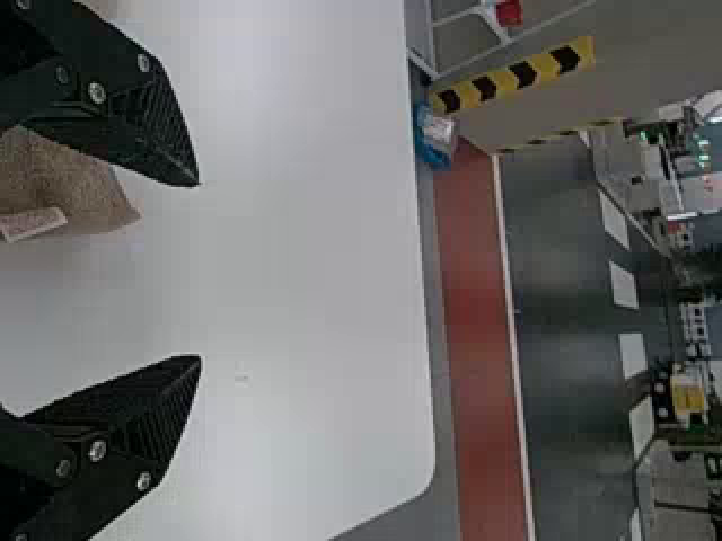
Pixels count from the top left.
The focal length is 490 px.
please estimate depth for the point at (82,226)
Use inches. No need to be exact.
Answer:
11 inches
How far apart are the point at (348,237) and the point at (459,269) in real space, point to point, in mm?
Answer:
2108 millimeters
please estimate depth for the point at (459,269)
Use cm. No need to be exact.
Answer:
252 centimeters
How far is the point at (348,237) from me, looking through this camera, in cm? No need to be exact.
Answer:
48 centimeters
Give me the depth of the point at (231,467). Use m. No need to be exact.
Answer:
0.34 meters
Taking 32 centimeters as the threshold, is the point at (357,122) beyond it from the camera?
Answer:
yes
